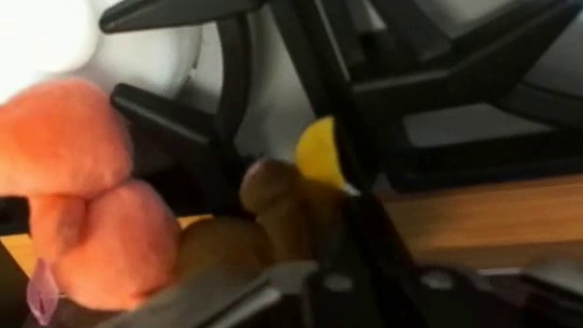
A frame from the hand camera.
Question: Estimate how far from the lens the pinkish-orange plush toy at (x=72, y=186) is. Use centimeters. Answer in a sentence.
Answer: The pinkish-orange plush toy at (x=72, y=186) sits about 17.4 centimetres away.

Question: In terms of depth, which comes first from the camera: pixel (x=171, y=248) or pixel (x=193, y=295)? Answer in a sentence.
Answer: That's pixel (x=193, y=295).

Question: distance camera pixel (x=324, y=138)
Use centimeters. Answer in a sentence.
Answer: The depth is 17.9 centimetres.

Question: How far back from the lens is pixel (x=388, y=103) (centimeters)? Tell me briefly.
Answer: Looks like 17.6 centimetres.

